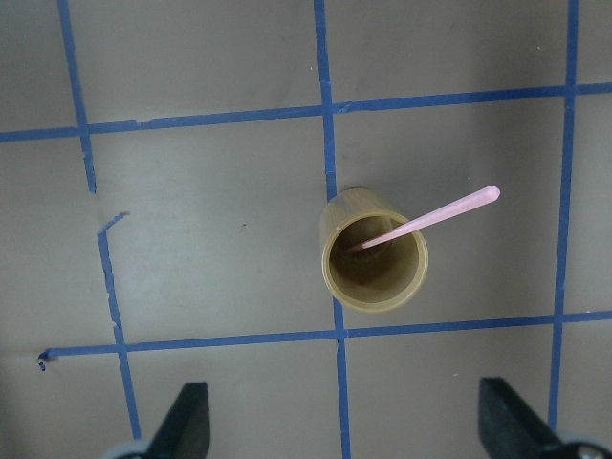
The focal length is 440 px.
Operator: What forward distance along the gripper's pointing direction separates the fingertips from the cup?
Robot: 9.4 in.
Operator: If the gripper were to line up with the cup, would it shift left or right?
Robot: Right.
